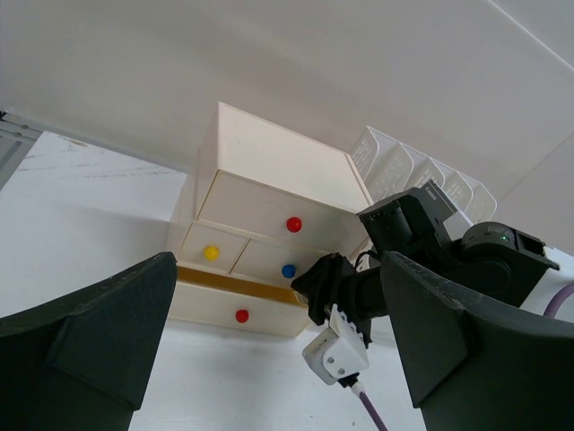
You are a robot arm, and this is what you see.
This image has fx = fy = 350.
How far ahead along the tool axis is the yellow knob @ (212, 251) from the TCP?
16.6 cm.
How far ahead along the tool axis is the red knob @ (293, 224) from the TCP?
18.5 cm.
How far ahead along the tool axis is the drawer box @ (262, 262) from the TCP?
17.5 cm.
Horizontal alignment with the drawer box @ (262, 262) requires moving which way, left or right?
Left.
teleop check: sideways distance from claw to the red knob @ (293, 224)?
Right 1.2 cm.
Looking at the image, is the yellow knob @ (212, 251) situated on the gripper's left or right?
Left.
